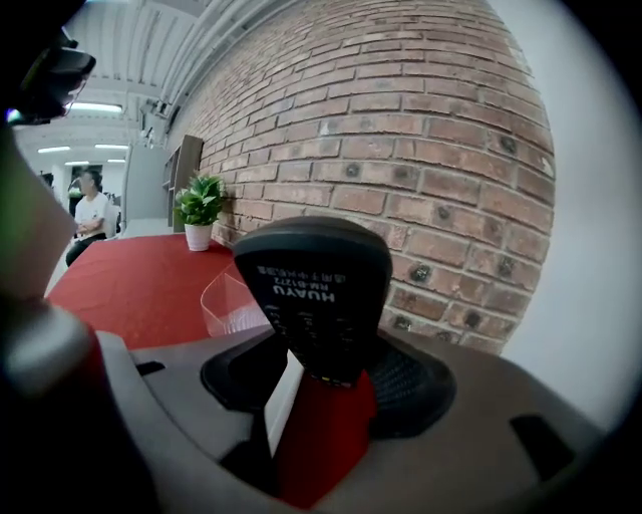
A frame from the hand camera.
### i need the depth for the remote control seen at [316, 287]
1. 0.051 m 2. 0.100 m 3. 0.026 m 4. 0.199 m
1. 0.051 m

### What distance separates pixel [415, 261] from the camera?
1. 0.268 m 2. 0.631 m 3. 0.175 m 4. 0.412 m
1. 0.268 m

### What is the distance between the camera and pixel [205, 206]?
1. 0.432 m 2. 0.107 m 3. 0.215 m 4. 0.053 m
1. 0.432 m

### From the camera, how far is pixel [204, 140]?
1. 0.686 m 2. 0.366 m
1. 0.686 m

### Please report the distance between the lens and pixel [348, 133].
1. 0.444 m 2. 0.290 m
2. 0.290 m

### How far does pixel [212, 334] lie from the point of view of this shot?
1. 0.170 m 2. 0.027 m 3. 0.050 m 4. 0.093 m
1. 0.170 m

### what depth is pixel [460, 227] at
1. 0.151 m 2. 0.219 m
2. 0.219 m

